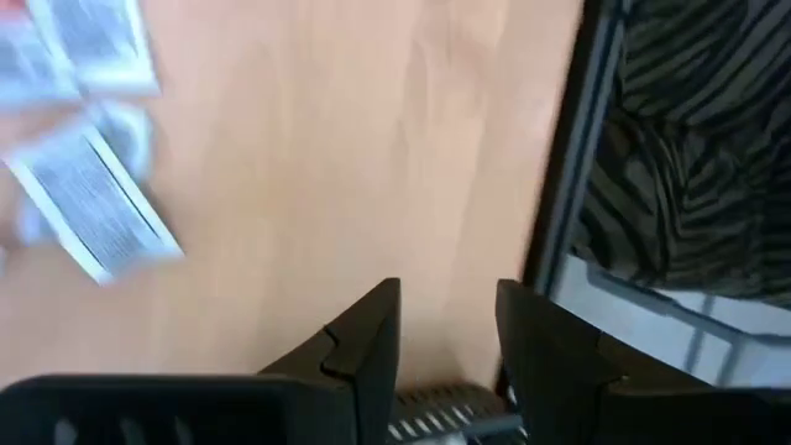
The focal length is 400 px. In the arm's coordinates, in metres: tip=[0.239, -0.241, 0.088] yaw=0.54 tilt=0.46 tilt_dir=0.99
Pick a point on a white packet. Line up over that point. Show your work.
White packet: at (105, 223)
Going straight down, the gripper lands at: (331, 232)
Offset right in the image ~ -0.099 m
Offset up in the image ~ 0.012 m
Image right, in the arm's axes = (cos(yaw), sin(yaw)) = (cos(0.54), sin(0.54)) = (0.858, 0.514)
Image up, in the arm's axes = (-sin(yaw), cos(yaw)) = (-0.514, 0.858)
Move = offset right * image right + offset up * image up = -0.099 * (0.858, 0.514) + 0.012 * (-0.514, 0.858) = (-0.091, -0.041) m
Target = tip + move = (0.239, -0.241) + (-0.091, -0.041) = (0.148, -0.282) m
Distance to move = sqrt((-0.091)**2 + (-0.041)**2) = 0.100 m
Lined up already (within 0.02 m)? 0.100 >= 0.02, so no
